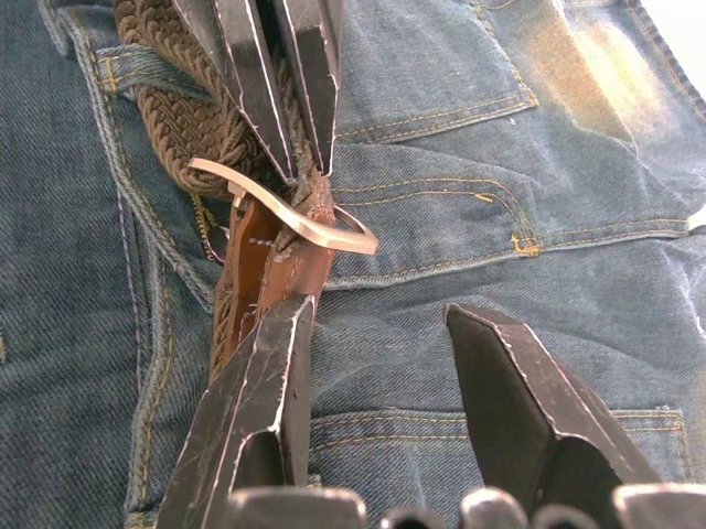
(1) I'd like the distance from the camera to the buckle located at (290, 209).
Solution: 104 millimeters
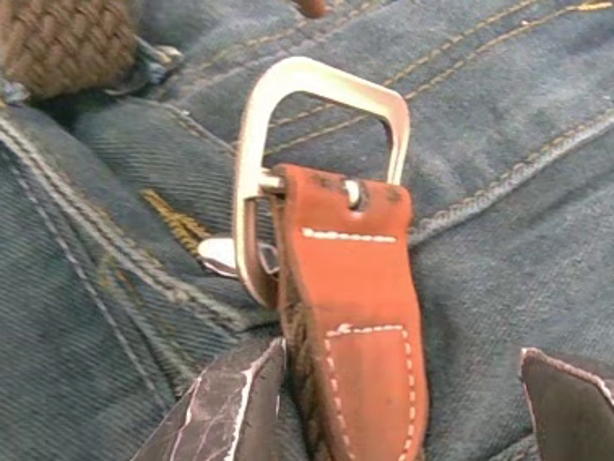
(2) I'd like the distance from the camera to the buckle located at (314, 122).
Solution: 162 millimeters
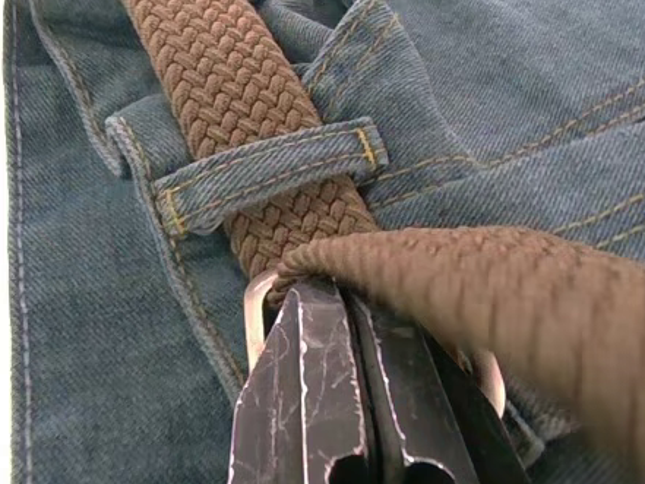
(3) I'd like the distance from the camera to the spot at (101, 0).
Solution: 146 millimeters
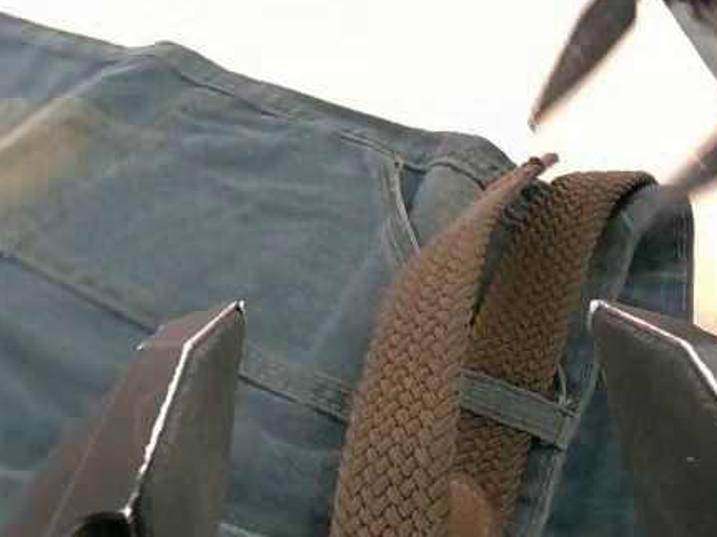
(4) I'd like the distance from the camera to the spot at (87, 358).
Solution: 237 millimeters
